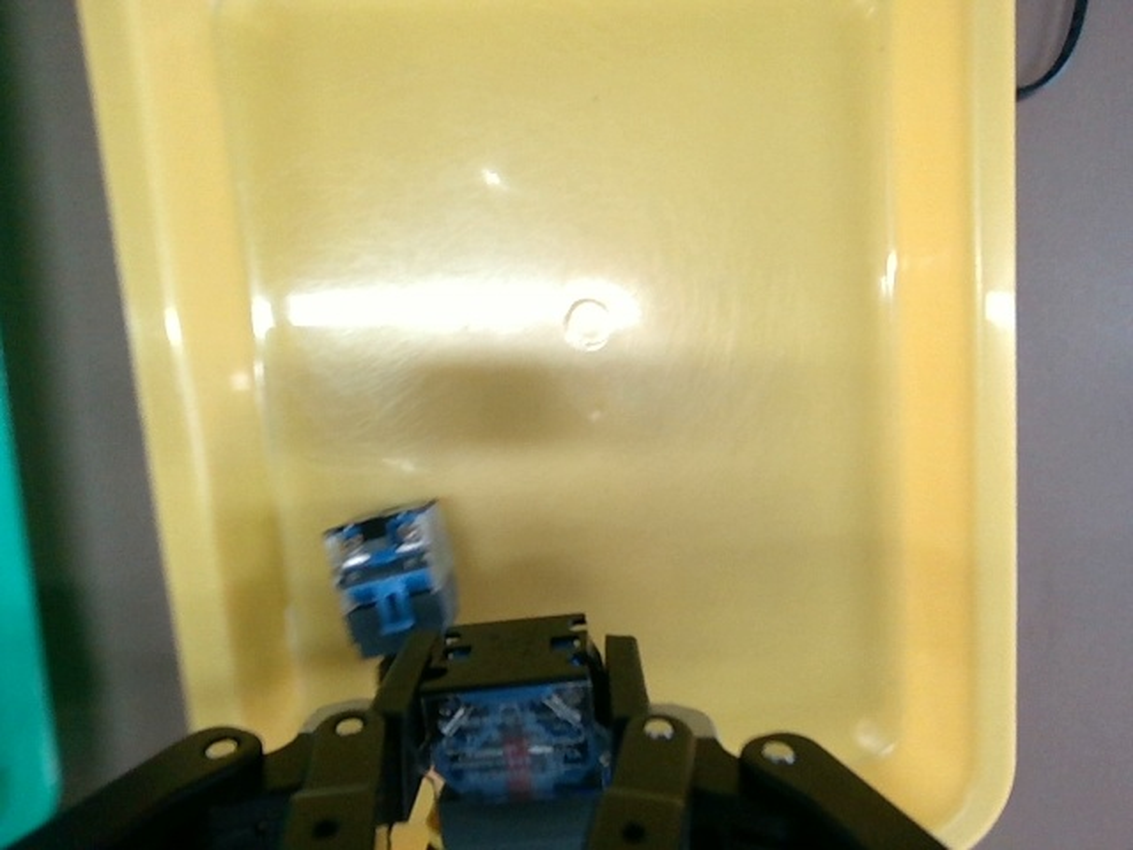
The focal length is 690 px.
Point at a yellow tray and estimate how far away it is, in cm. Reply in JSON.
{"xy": [639, 282], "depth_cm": 23.0}
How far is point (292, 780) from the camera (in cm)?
11.0
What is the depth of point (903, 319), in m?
0.237
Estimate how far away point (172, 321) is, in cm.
19.3
